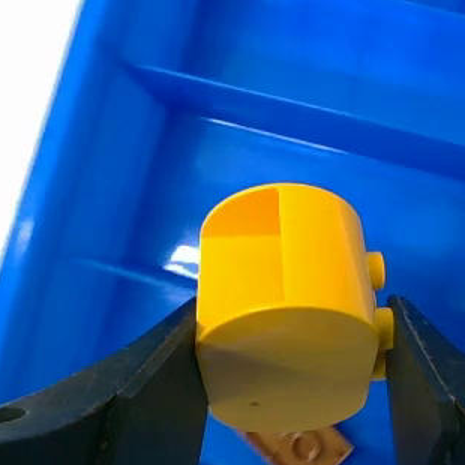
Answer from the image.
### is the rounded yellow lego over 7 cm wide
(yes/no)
No

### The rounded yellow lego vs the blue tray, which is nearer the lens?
rounded yellow lego

